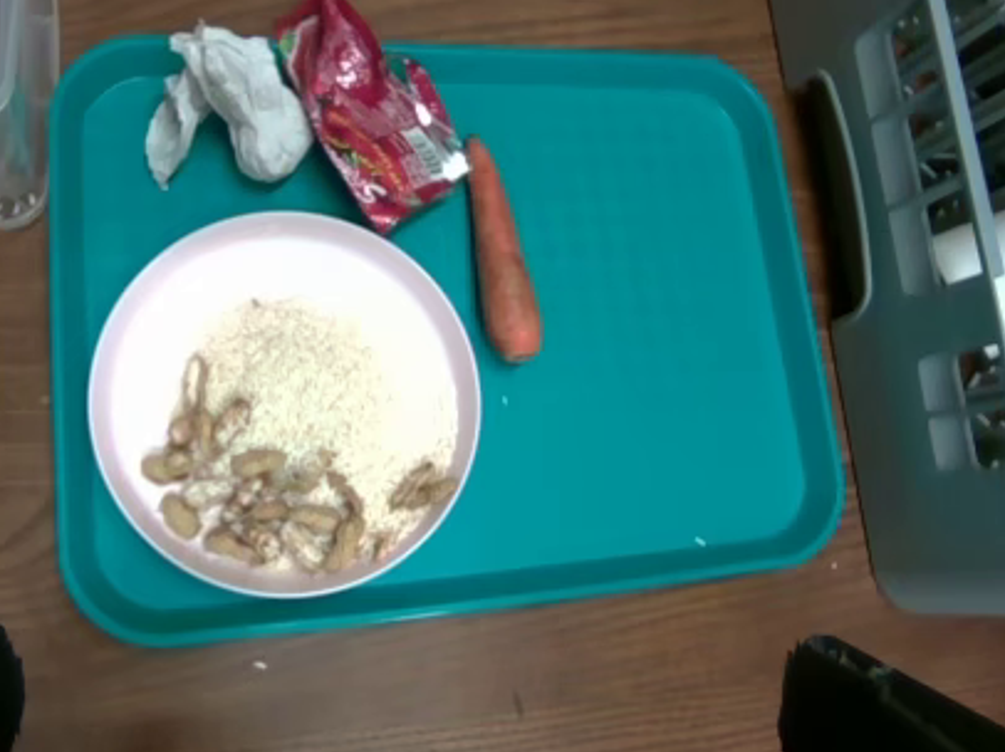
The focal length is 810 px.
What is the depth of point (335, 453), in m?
0.391
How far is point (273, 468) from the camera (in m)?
0.381
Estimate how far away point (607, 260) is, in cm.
45.6
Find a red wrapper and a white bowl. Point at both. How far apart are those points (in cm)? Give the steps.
Red wrapper: at (377, 110), depth ≈ 42.6 cm
White bowl: at (278, 256), depth ≈ 40.5 cm
Difference in the image plane ≈ 9.5 cm
Depth difference = 42.6 - 40.5 = 2.1 cm
Total distance = sqrt(difference in the image plane^2 + depth difference^2) = sqrt(9.5^2 + 2.1^2) = 9.7 cm
